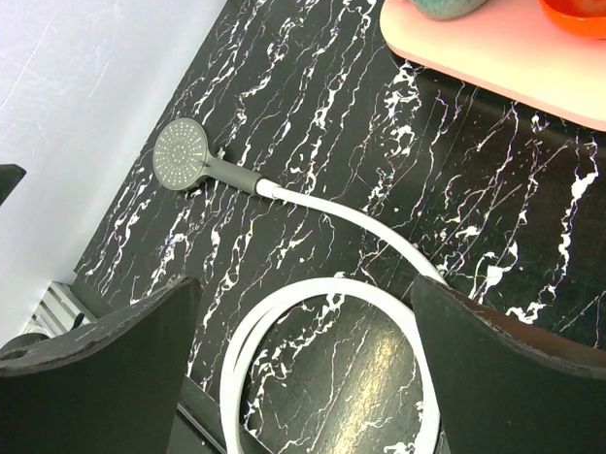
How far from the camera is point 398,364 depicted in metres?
0.355

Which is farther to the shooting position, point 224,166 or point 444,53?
point 224,166

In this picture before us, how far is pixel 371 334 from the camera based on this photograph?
38.0 cm

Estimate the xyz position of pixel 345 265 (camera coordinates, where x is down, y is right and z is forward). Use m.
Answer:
(0.043, 0.047, 0.425)

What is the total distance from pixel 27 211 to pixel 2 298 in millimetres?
168

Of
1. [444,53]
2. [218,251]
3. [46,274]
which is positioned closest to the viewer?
[444,53]

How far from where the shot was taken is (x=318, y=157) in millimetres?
507

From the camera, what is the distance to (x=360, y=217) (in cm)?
42.4

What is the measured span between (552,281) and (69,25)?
0.791 meters

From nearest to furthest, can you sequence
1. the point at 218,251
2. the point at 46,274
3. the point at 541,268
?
1. the point at 541,268
2. the point at 218,251
3. the point at 46,274

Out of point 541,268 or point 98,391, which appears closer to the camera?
point 98,391

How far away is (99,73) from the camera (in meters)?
0.697

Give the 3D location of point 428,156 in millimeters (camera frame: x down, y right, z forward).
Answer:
(-78, 140, 422)

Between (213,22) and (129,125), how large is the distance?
28.3 cm

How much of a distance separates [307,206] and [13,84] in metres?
0.531

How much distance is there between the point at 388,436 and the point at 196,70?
28.38 inches

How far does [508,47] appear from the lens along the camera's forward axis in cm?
38.6

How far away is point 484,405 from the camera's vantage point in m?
0.087

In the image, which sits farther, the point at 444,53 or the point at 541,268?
the point at 444,53

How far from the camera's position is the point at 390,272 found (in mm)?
394

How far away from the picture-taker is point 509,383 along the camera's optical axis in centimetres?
7.5

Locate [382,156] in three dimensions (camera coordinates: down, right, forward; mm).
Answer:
(-84, 94, 454)

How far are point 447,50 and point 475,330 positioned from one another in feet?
1.383
